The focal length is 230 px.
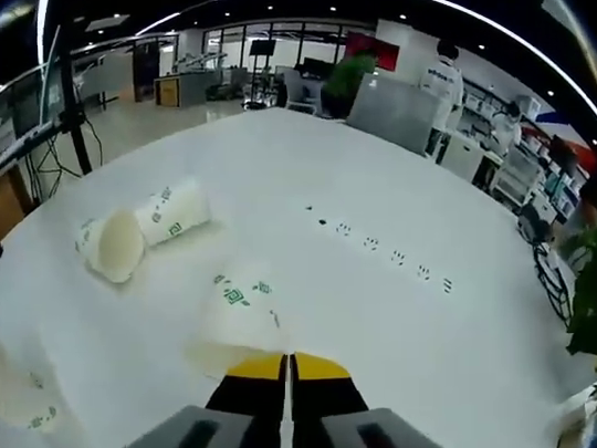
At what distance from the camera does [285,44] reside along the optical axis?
360.1 centimetres

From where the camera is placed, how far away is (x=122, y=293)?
0.18m

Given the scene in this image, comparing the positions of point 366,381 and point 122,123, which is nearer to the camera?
point 366,381

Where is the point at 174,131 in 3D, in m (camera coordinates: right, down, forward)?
(-1.618, -1.258, 2.563)

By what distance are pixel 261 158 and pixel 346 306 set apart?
13.87 inches

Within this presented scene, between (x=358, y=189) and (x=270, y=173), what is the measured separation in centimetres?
16.7

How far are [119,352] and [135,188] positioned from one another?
11.53 inches

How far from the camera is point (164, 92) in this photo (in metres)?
3.49

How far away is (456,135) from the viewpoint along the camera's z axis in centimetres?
180.0

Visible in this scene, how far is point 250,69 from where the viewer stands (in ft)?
13.20

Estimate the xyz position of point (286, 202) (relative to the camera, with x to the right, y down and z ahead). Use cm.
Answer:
(-1.7, -3.2, 35.0)

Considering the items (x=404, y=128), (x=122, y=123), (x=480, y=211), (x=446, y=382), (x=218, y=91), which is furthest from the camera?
(x=218, y=91)

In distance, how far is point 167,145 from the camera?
19.29 inches

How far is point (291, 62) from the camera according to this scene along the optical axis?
3.75 m

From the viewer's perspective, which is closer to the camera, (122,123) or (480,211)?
(480,211)

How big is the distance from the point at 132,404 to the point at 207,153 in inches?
18.58

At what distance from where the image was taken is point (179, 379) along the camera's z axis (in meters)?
0.14

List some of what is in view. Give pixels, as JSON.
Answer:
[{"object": "single tipped cup", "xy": [237, 311]}]
